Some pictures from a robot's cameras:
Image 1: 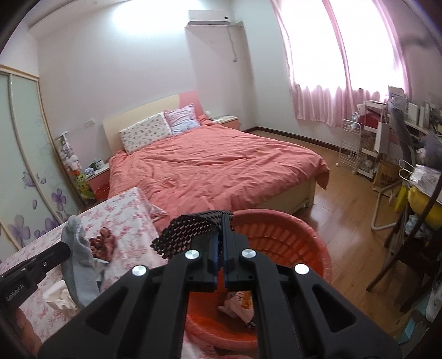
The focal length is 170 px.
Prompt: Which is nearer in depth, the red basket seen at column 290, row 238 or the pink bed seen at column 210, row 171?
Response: The red basket.

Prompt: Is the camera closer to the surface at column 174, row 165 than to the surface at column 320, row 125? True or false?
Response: True.

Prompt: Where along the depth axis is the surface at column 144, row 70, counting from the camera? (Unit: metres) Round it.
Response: ~2.0 m.

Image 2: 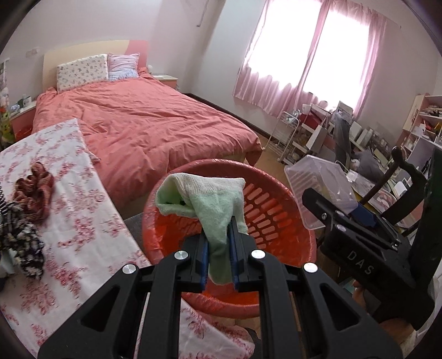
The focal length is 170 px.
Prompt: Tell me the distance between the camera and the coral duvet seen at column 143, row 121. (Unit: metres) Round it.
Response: ~0.9 m.

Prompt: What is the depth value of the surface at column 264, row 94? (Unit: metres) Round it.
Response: ~2.2 m.

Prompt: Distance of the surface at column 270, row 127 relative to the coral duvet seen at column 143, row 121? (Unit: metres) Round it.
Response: ~2.0 m.

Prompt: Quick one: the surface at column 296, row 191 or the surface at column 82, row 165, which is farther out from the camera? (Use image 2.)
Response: The surface at column 82, row 165.

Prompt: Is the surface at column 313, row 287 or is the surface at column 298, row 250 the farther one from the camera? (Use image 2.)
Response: The surface at column 298, row 250.

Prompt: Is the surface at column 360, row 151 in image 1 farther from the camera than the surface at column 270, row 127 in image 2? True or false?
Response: False.

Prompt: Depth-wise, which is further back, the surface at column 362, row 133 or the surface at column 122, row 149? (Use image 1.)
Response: The surface at column 122, row 149.

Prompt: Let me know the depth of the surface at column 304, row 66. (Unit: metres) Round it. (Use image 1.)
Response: ~1.8 m.

